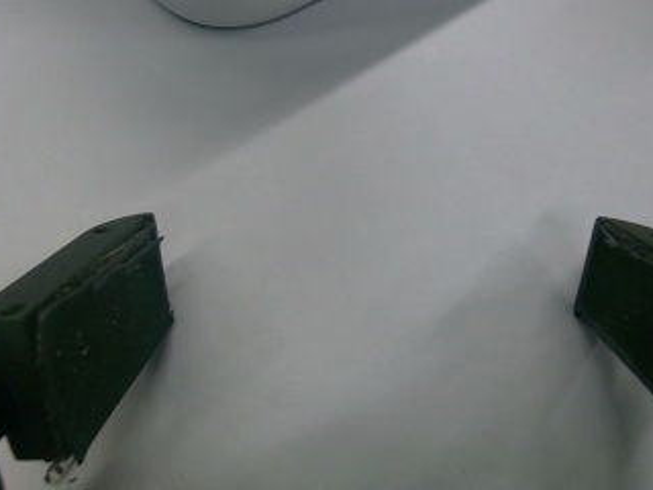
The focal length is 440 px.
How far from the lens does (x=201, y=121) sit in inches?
4.66

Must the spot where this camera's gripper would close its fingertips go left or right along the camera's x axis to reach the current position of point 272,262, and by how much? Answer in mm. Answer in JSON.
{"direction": "left", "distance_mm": 26}

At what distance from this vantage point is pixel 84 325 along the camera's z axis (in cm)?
6.4

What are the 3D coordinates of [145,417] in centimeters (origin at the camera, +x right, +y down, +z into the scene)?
(-3.6, 3.4, 8.9)

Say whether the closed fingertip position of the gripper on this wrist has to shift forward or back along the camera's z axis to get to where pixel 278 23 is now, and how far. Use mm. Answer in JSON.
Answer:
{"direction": "forward", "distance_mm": 21}

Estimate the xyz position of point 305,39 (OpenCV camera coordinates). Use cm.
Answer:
(-0.6, -6.0, 13.0)

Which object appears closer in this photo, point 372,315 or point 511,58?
point 372,315

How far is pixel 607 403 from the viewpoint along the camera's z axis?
88mm

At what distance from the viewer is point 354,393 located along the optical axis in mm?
90

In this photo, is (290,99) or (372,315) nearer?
(372,315)

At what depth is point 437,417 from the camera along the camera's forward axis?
0.288 ft

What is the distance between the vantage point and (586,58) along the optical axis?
4.98 inches

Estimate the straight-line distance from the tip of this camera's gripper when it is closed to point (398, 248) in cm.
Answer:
0.9

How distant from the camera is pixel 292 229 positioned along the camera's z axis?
0.105 meters

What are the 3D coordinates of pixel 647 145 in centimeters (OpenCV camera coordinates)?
(8.6, -2.6, 11.4)

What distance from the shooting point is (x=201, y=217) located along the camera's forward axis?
0.107 metres

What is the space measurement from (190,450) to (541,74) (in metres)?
0.130

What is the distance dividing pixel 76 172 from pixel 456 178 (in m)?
0.095

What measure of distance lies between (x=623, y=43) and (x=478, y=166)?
0.066 m

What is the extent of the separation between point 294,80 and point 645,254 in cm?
9.4

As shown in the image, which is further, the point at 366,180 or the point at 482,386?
the point at 366,180

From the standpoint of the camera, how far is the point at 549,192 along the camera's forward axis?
0.108m

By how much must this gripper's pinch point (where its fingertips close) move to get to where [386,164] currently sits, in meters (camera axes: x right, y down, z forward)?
(0.001, -0.023, 0.001)

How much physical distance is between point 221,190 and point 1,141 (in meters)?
0.060

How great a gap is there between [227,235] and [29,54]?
0.276 feet
